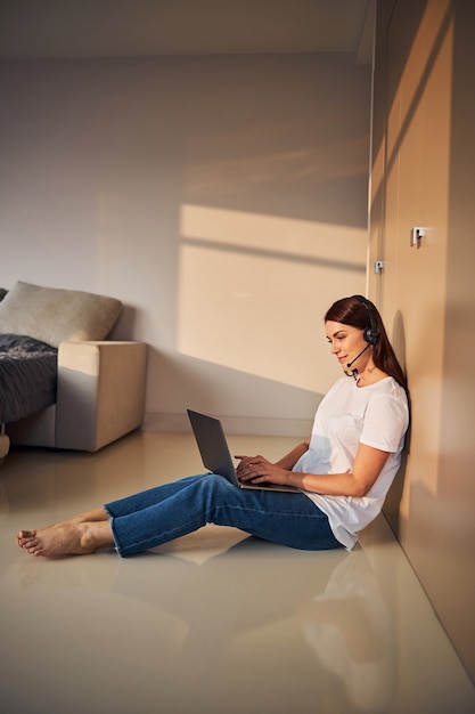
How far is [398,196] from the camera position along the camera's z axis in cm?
231

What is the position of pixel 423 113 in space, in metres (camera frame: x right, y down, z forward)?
(0.53, -0.69, 1.85)

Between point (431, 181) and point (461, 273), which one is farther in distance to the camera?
point (431, 181)

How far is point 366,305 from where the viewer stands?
191 cm

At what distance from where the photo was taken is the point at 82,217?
15.0ft

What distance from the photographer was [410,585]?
5.65 ft

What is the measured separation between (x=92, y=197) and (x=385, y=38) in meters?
2.47

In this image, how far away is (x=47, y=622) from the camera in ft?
4.71

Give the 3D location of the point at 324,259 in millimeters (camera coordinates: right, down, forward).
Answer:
(582, -655, 4402)

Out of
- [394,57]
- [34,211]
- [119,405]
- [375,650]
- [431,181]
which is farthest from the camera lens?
[34,211]

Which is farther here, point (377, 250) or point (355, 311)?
point (377, 250)

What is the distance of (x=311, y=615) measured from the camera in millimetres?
1508

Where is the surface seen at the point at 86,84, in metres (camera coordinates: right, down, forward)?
(-1.06, -1.90, 4.57)

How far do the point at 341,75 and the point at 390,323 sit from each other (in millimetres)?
2607

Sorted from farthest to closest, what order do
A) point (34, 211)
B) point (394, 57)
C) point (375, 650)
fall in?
1. point (34, 211)
2. point (394, 57)
3. point (375, 650)

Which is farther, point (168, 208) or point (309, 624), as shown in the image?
point (168, 208)

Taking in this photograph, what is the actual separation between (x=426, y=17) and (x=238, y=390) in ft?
9.69

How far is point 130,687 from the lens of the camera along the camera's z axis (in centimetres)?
116

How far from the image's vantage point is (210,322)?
4.49 m

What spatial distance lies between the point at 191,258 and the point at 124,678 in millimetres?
3550

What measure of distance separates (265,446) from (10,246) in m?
2.32

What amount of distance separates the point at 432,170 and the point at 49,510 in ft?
5.66

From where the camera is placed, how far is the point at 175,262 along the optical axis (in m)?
4.52
